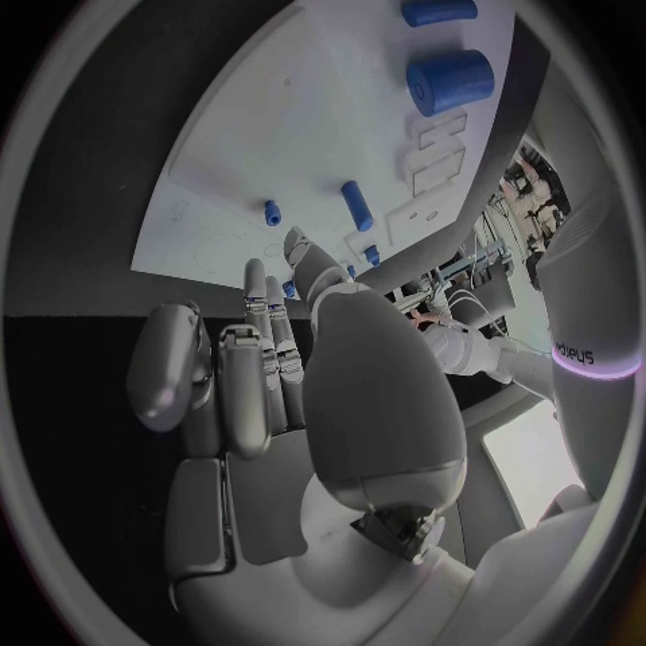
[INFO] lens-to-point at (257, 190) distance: 132 mm.
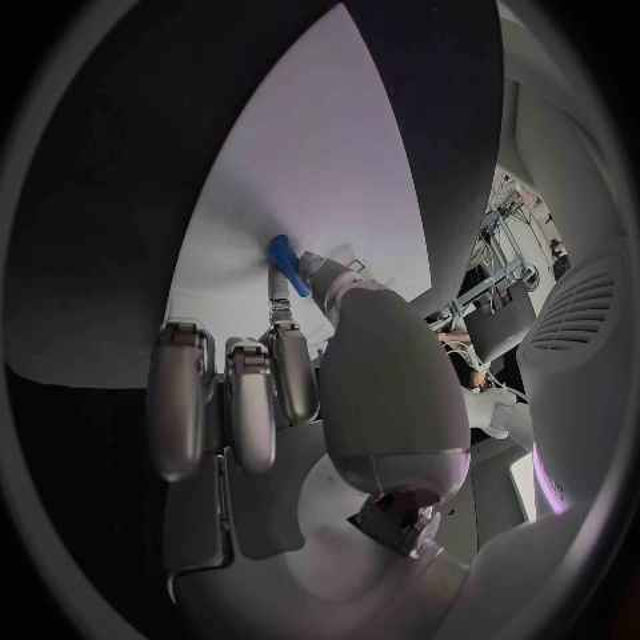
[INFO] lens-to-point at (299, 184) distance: 90 mm.
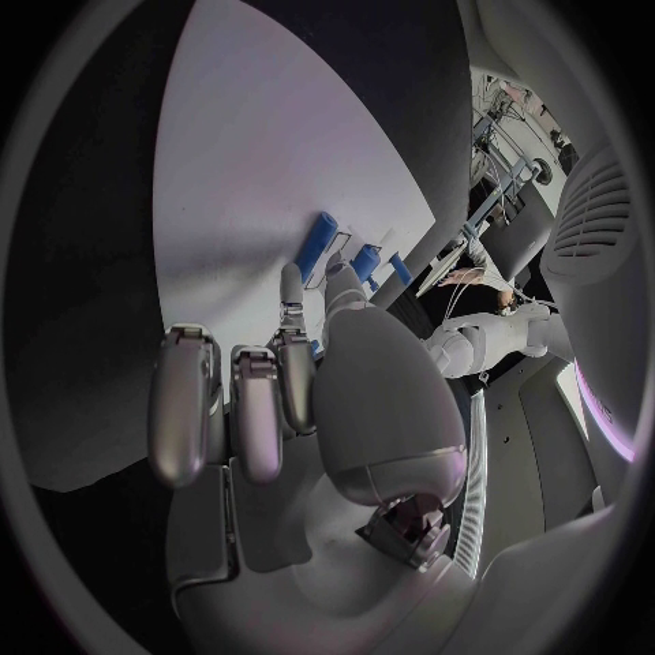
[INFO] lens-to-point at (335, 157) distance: 94 mm.
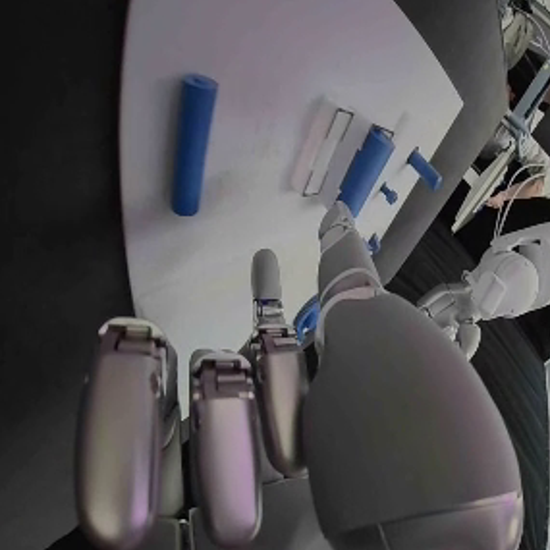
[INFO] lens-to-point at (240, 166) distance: 148 mm.
